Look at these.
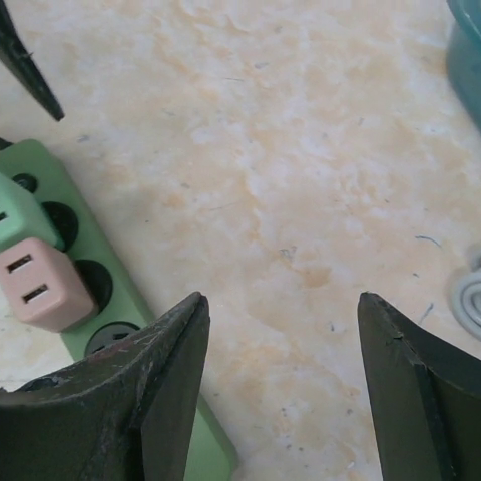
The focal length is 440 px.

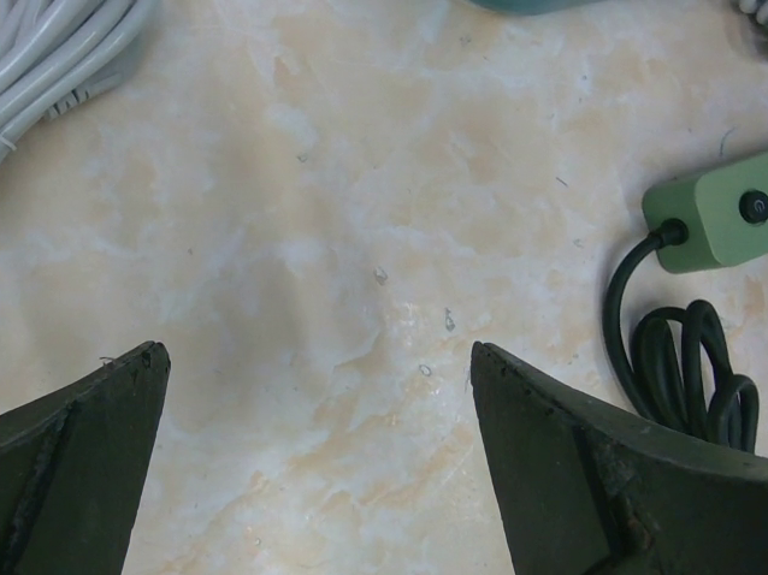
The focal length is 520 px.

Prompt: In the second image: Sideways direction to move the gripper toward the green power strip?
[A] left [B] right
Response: B

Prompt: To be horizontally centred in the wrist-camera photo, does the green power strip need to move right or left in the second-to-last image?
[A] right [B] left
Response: A

